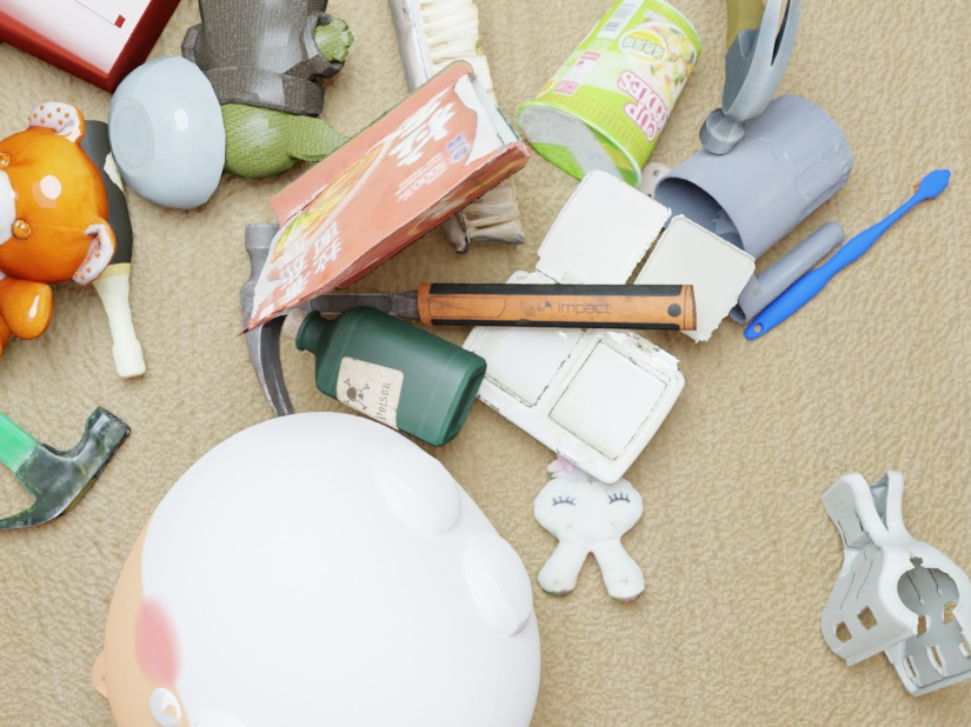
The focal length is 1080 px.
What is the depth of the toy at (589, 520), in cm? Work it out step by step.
Opposite edges: (560, 455), (560, 595)
Actual span ≈ 10.0 cm
Apparent span = 595 − 455 = 140 px
Depth = focal length × actual span / apparent span = 1080 × 10.0 / 140 = 77.1 cm
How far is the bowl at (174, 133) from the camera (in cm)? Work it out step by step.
Opposite edges: (166, 57), (166, 207)
Actual span ≈ 10.5 cm
Apparent span = 207 − 57 = 150 px
Depth = focal length × actual span / apparent span = 1080 × 10.5 / 150 = 75.6 cm
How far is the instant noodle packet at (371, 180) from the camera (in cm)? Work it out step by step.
Opposite edges: (245, 328), (517, 135)
Actual span ≈ 18.8 cm
Apparent span = √((517 − 245)² + (328 − 135)²) = 334 px
Depth = focal length × actual span / apparent span = 1080 × 18.8 / 334 = 60.8 cm
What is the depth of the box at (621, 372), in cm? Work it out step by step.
Opposite edges: (670, 212), (530, 435)
Actual span ≈ 18.0 cm
Apparent span = √((670 − 530)² + (435 − 212)²) = 263 px
Depth = focal length × actual span / apparent span = 1080 × 18.0 / 263 = 73.9 cm
